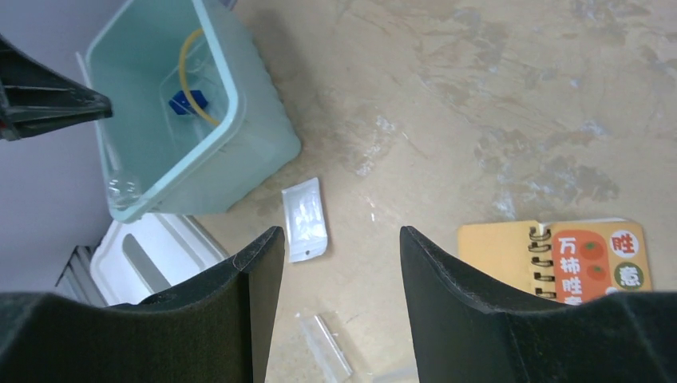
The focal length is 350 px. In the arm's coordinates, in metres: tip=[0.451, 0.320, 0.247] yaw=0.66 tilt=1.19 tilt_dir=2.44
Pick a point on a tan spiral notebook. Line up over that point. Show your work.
Tan spiral notebook: pixel (574, 261)
Spot straight below the gripper: (449, 260)
Gap right in the picture ≈ 0.103 m
Gap up in the picture ≈ -0.006 m
Picture right, in the arm's axes = (cos(yaw), sin(yaw)) = (cos(0.66), sin(0.66)) = (0.790, 0.613)
Picture up, in the arm's axes = (-sin(yaw), cos(yaw)) = (-0.613, 0.790)
Move = gap right × picture right + gap up × picture up = 0.103 × (0.790, 0.613) + (-0.006) × (-0.613, 0.790) = (0.085, 0.058) m
Target = tip + move = (0.451, 0.320) + (0.085, 0.058) = (0.536, 0.378) m
Distance to move = √(0.085² + 0.058²) = 0.103 m
Lined up to begin with (within 0.02 m)? 0.103 ≥ 0.02, so no
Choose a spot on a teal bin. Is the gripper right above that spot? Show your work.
Teal bin: pixel (184, 163)
Spot straight below the gripper: (449, 260)
Gap right in the picture ≈ -0.218 m
Gap up in the picture ≈ 0.091 m
Picture right, in the arm's axes = (cos(yaw), sin(yaw)) = (cos(0.66), sin(0.66)) = (0.790, 0.613)
Picture up, in the arm's axes = (-sin(yaw), cos(yaw)) = (-0.613, 0.790)
Move = gap right × picture right + gap up × picture up = -0.218 × (0.790, 0.613) + 0.091 × (-0.613, 0.790) = (-0.228, -0.062) m
Target = tip + move = (0.451, 0.320) + (-0.228, -0.062) = (0.223, 0.258) m
Distance to move = √((-0.228)² + (-0.062)²) = 0.236 m
Lined up (within 0.02 m)? 0.236 ≥ 0.02, so no
